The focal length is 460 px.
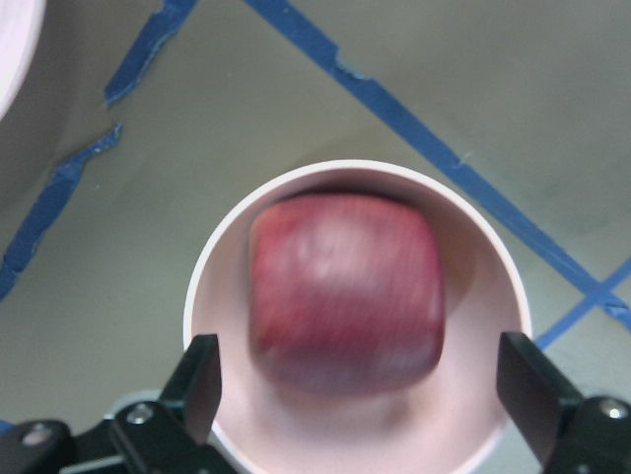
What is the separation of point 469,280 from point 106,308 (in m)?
0.160

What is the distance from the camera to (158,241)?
0.197 m

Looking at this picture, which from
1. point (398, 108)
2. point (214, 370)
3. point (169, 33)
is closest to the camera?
point (214, 370)

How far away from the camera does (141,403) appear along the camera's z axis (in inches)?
4.13

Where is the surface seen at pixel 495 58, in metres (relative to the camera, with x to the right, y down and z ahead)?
(0.068, -0.070, 0.182)

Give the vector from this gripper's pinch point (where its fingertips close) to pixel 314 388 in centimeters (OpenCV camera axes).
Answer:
(-1.5, 1.5, 0.1)

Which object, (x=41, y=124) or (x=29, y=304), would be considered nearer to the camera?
(x=41, y=124)

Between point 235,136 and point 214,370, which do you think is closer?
point 214,370

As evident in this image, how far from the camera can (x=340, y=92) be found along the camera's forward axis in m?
0.180

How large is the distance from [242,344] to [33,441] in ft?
0.323

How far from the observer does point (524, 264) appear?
229mm

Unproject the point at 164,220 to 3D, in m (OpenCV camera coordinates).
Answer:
(-0.067, -0.006, 0.193)

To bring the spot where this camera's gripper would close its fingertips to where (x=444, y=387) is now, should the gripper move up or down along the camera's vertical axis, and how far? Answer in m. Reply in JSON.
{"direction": "down", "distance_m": 0.023}

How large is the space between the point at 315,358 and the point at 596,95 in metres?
0.161

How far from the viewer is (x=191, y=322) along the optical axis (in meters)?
0.164

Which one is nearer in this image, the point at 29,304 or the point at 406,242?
the point at 406,242

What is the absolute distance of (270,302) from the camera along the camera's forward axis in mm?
152

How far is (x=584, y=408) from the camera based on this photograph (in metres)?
0.099

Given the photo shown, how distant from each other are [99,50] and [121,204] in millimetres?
59

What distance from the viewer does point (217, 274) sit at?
17.3 centimetres

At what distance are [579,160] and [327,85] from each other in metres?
0.120

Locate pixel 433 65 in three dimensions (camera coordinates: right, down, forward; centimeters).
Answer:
(4.3, -6.6, 18.0)

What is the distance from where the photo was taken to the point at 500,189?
208 millimetres

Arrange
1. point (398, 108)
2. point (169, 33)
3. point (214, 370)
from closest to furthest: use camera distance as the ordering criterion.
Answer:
point (214, 370), point (169, 33), point (398, 108)

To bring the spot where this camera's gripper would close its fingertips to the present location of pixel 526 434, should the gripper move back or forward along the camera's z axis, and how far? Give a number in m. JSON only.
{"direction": "back", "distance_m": 0.037}

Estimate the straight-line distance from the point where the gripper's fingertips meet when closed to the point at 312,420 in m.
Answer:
0.048

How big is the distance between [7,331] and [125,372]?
0.179 feet
